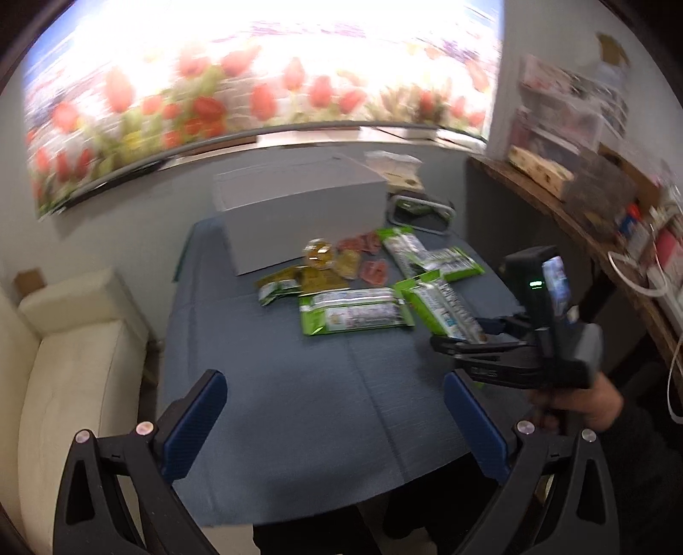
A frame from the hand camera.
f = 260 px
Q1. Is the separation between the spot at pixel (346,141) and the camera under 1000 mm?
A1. Yep

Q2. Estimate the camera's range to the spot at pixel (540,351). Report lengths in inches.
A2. 6.1 in

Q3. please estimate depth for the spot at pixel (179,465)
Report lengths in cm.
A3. 6.0 cm

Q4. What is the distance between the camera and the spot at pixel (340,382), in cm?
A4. 29.6 cm

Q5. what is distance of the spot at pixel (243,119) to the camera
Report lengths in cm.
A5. 49.4 cm

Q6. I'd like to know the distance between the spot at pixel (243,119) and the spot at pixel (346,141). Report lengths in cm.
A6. 28.1 cm

